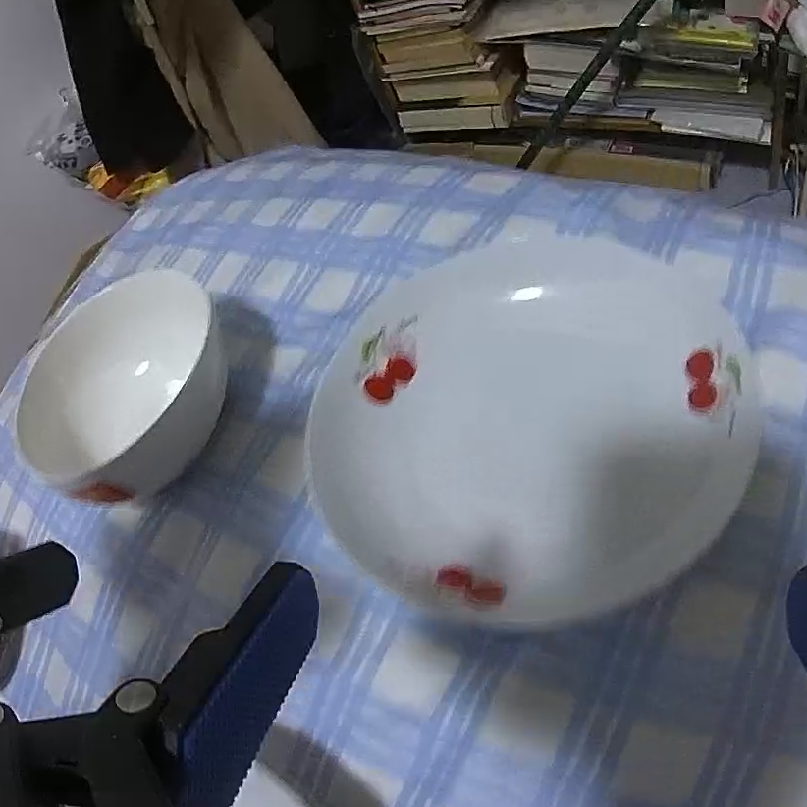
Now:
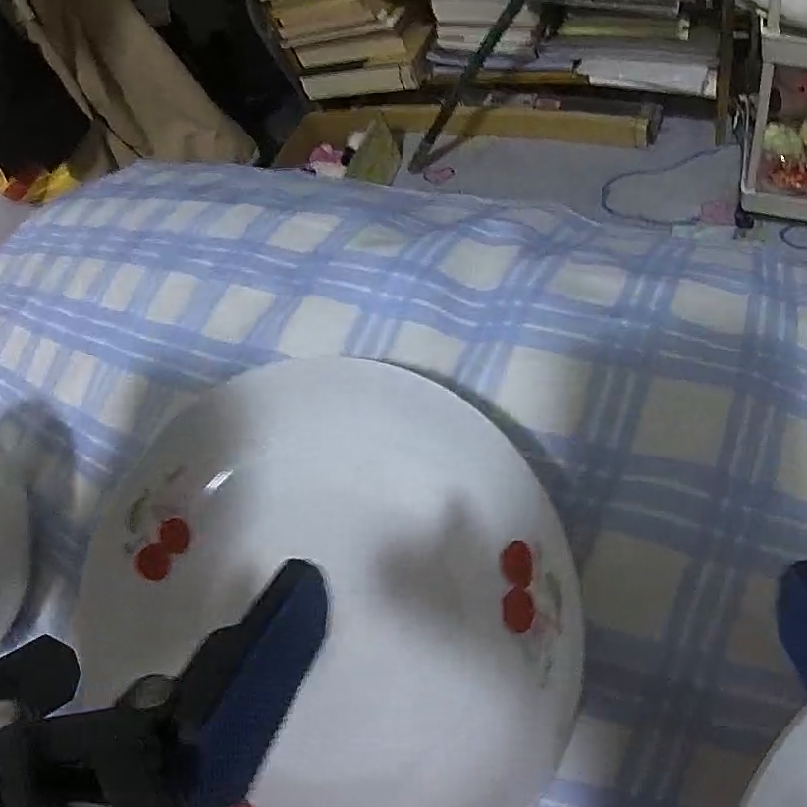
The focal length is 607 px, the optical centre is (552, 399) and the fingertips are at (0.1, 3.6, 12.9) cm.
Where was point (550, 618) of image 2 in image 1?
[732, 389]
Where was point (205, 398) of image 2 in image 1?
[428, 273]
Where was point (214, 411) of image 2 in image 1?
[440, 277]
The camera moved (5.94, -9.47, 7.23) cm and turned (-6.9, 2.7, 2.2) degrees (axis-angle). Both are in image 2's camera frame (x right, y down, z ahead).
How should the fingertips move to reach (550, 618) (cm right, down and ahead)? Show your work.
Same point in image 1: (732, 389)
Lens distortion: small
Corrected for the turn = (732, 389) rotated by (6.9, -2.7, -2.2) degrees = (701, 310)
Shift in y = 310 − 618 = -308 px
Pixels from centre = 310 − 399 = -89 px
Depth = (focal length × move down − pixels from centre × move ahead) / shift = (607 × (-9.47) − (-89) × 7.23) / (-308) = (-5748.29 − (-643.47)) / (-308) = -5104.82 / (-308) = 16.6 cm
Right of the camera ≈ -0.1 cm
Down from the camera ≈ 6.3 cm
From the fingertips = (right, down, depth) − fingertips = (-0.1, 6.3, 16.6) − (0.1, 3.6, 12.9) = (-0.2, 2.7, 3.7) cm
Between the fingers? no
